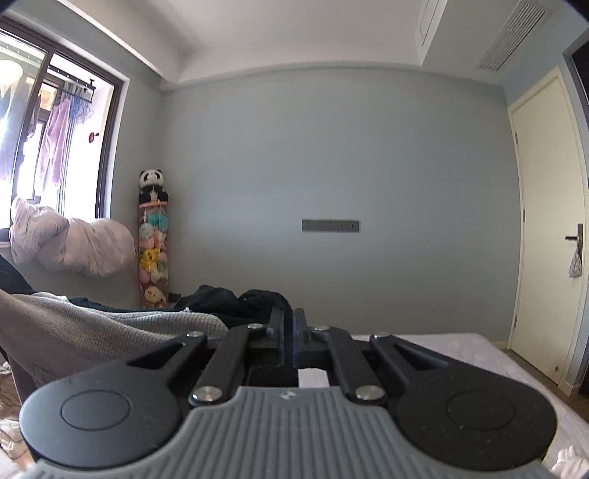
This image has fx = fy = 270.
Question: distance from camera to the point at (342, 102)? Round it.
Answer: About 1.9 metres

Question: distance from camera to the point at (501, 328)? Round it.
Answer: About 1.7 metres

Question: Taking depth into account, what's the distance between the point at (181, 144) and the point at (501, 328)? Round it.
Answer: About 3.2 metres

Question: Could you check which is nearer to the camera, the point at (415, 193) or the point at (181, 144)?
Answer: The point at (415, 193)

